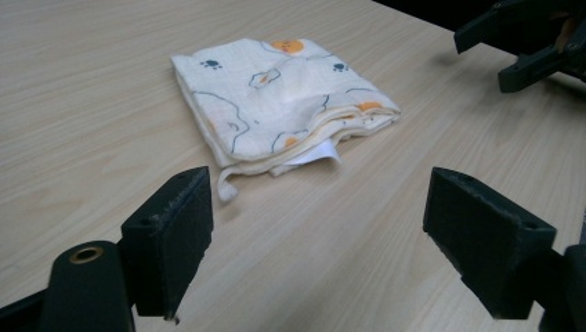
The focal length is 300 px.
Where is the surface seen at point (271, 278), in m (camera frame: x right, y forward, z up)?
(-0.011, 0.155, -0.058)

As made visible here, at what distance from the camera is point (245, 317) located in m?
0.142

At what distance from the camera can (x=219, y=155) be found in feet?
0.620

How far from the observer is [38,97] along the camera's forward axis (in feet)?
0.754

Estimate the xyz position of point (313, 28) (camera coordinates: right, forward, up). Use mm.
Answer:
(24, 366, 169)

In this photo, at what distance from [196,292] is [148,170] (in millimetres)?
88

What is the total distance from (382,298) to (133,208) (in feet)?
0.481

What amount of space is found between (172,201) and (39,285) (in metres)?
0.123

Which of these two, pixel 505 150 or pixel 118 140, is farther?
pixel 505 150

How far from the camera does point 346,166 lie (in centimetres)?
21.5

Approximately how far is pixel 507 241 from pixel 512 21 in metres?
0.308

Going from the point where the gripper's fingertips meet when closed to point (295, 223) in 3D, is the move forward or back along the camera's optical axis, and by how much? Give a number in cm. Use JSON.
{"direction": "forward", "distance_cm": 6.6}

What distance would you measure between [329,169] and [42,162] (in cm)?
18.7

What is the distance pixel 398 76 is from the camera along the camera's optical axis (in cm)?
30.8

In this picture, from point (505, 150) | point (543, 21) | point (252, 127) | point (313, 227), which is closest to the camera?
point (313, 227)

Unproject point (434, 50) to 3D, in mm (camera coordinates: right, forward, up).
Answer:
(169, 356, 138)

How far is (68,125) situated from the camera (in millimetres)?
214

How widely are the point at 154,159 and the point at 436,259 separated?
7.36 inches

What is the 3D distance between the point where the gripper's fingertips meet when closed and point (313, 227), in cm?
7.1

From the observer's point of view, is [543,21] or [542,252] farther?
[543,21]

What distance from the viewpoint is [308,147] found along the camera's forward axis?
0.667 feet

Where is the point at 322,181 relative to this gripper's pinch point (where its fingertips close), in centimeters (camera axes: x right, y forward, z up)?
(1.0, 9.0, -0.3)

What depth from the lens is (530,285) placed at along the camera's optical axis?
0.067 meters

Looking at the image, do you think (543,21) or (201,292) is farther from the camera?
(543,21)

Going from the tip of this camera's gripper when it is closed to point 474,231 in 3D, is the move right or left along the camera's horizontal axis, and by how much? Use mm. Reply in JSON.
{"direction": "right", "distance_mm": 37}

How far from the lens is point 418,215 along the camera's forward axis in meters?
0.192

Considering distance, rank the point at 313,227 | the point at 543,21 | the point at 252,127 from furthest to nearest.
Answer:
the point at 543,21 > the point at 252,127 > the point at 313,227
